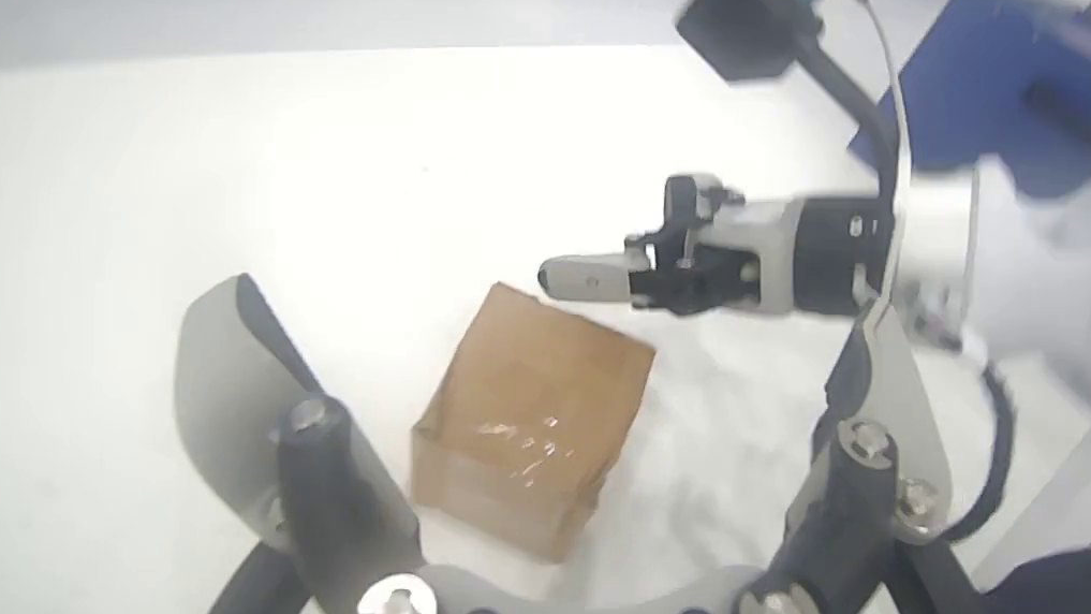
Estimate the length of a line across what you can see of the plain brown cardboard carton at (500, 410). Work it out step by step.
True size ≈ 7.2 cm
Endpoints: (439, 384), (615, 460)
Apparent size = √((615 − 439)² + (460 − 384)²) = 192 px
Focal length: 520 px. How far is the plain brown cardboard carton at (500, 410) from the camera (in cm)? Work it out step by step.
Distance = focal length × true size ÷ apparent size = 520 × 7.2 ÷ 192 = 19.5 cm
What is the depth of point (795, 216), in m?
0.21
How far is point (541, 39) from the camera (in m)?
2.02
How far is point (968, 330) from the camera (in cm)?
18.8
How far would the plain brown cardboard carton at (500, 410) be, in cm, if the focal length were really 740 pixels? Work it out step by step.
Distance = focal length × true size ÷ apparent size = 740 × 7.2 ÷ 192 = 27.8 cm
